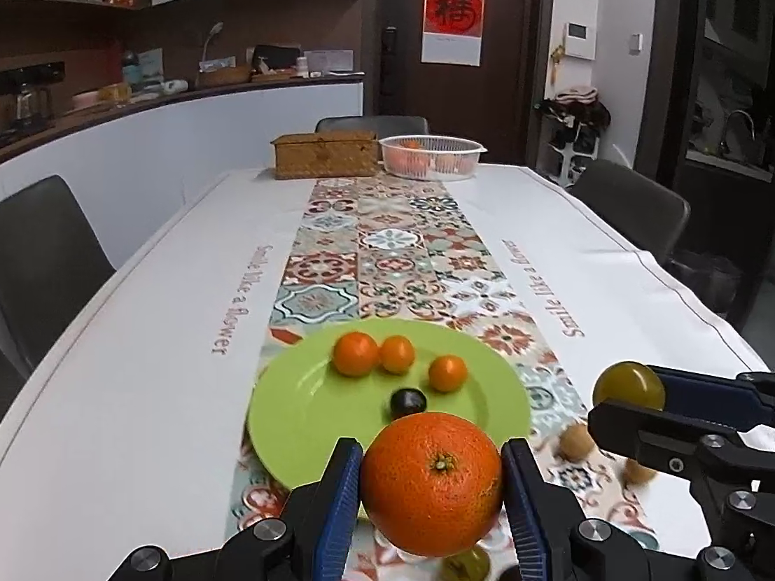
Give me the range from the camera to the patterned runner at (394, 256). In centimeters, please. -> 59.9 cm.
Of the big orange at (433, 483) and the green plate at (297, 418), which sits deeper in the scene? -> The green plate is more distant.
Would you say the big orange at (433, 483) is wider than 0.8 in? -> Yes.
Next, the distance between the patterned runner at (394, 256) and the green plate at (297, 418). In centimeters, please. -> I get 33.5 cm.
